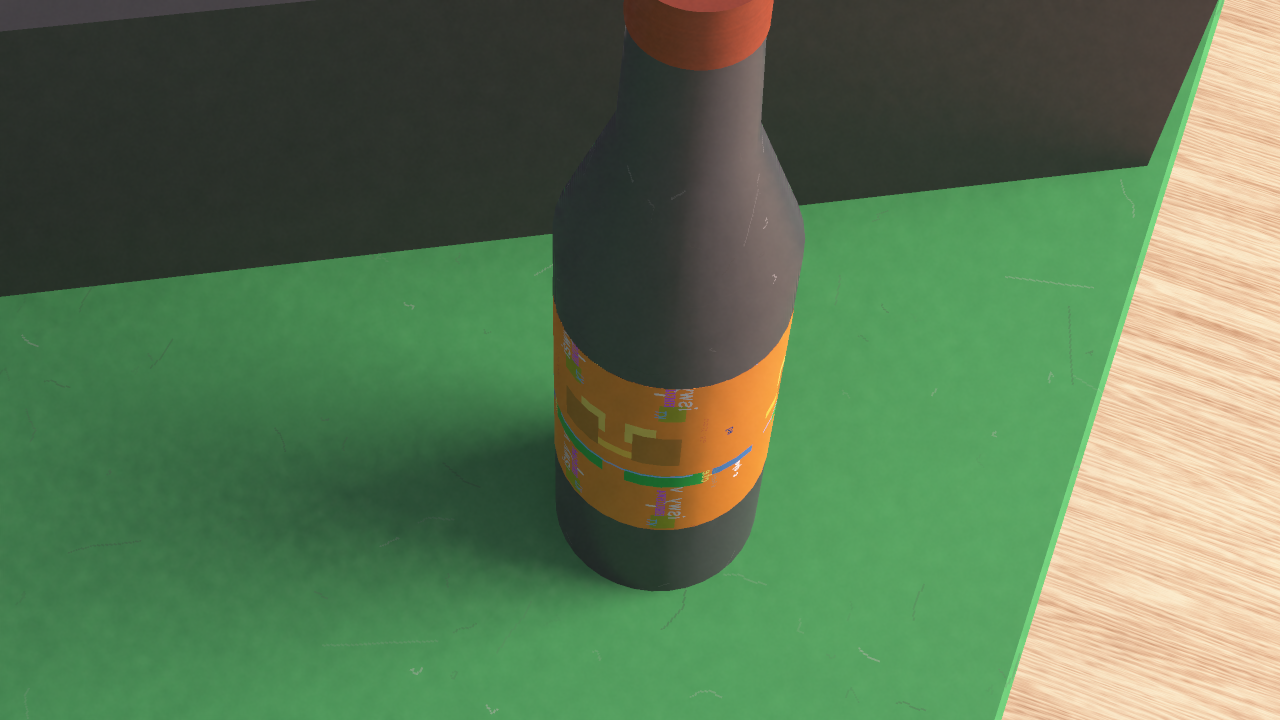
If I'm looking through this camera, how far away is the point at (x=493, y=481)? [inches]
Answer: 22.4 in.
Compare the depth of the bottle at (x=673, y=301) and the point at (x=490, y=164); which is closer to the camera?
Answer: The bottle at (x=673, y=301).
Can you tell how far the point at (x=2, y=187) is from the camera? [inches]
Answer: 21.7 in.
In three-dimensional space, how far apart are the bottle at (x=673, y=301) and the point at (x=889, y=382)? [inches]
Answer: 7.1 in.
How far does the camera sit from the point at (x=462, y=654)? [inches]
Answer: 21.2 in.
